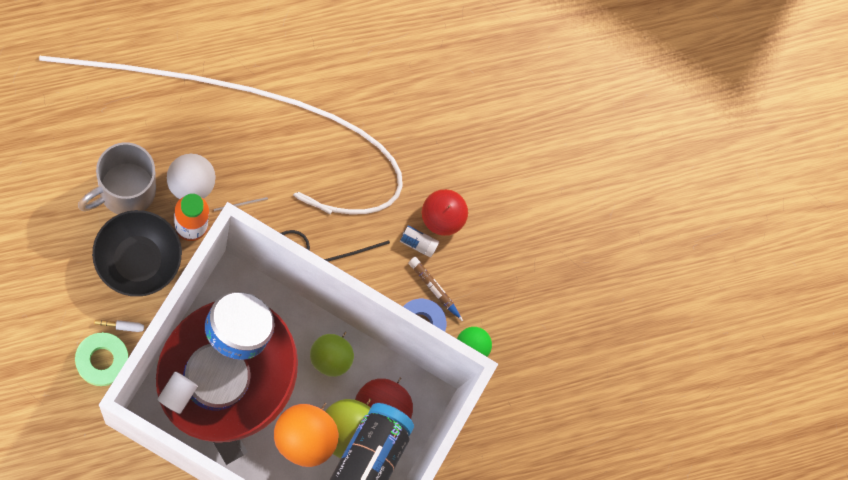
the spot at x=201, y=377 depth from viewpoint: 7.2 ft
distance between the cylinder at pixel x=177, y=392 and the plug at pixel x=122, y=325: 0.6 ft
Distance (the marker at pixel x=434, y=286, the spot at x=81, y=259): 1.6 ft
est. distance the jar at pixel x=375, y=445 to the spot at x=742, y=406: 1.9 ft
the cylinder at pixel x=177, y=392 camera range: 7.0 ft
the spot at x=404, y=67 depth from viewpoint: 8.0 ft
the plug at pixel x=122, y=325 depth value: 7.5 ft
